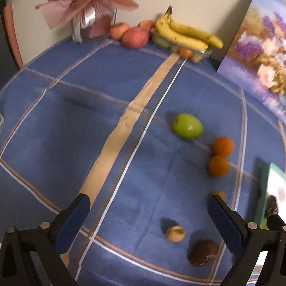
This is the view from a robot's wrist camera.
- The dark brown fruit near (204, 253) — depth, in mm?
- 132 mm.
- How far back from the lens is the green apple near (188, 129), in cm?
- 20.9 cm.
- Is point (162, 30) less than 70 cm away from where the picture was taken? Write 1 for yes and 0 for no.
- 1
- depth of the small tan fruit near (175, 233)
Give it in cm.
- 14.8 cm.
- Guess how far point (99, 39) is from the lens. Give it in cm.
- 35.4 cm.
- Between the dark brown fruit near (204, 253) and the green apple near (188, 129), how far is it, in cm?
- 18.3 cm.
